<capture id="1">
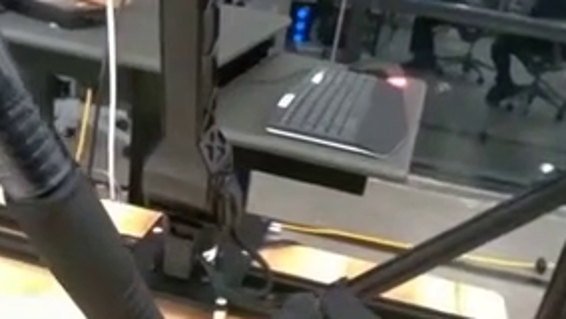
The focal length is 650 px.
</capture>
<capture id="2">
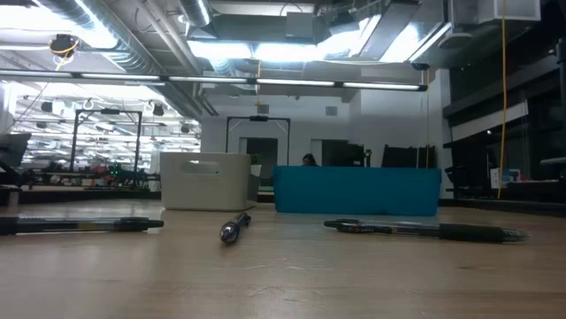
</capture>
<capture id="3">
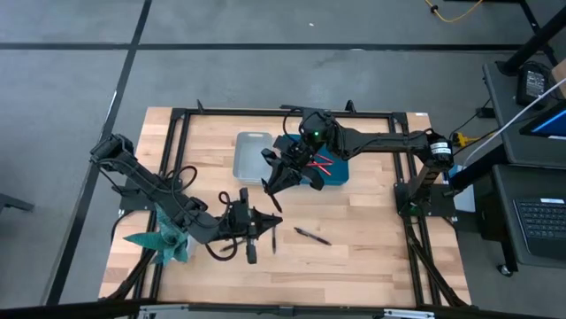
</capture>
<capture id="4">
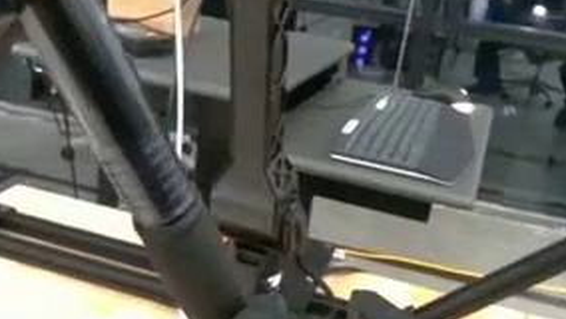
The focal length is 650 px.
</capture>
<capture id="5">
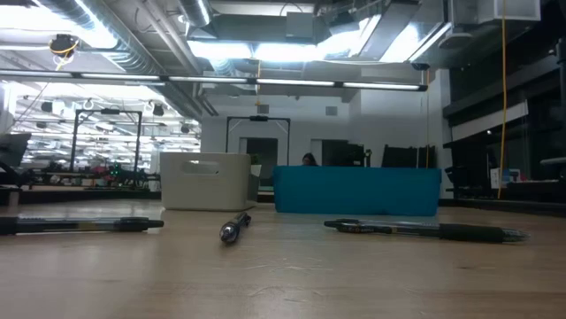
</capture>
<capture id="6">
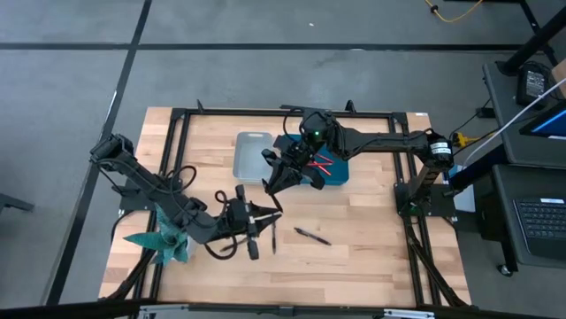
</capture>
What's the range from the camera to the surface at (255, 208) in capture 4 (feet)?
1.9 ft

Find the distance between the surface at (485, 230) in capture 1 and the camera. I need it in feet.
1.9 ft

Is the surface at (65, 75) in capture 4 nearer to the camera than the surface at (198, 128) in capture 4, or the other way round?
the surface at (65, 75) in capture 4

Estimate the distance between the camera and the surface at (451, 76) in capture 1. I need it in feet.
11.6 ft

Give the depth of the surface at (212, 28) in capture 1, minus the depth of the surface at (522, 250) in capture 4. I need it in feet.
-7.7 ft

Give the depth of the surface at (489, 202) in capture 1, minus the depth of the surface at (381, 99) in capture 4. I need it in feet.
6.3 ft

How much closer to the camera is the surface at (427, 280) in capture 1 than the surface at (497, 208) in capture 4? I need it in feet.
8.3 ft

